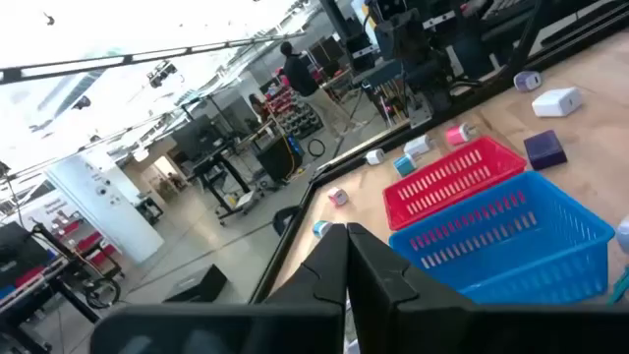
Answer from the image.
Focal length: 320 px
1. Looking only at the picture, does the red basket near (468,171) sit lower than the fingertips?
no
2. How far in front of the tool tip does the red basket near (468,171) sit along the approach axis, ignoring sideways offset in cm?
30.8 cm
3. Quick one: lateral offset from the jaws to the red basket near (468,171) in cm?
19.1 cm right
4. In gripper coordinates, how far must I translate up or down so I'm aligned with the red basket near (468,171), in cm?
7.9 cm down
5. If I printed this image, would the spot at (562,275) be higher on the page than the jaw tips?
no
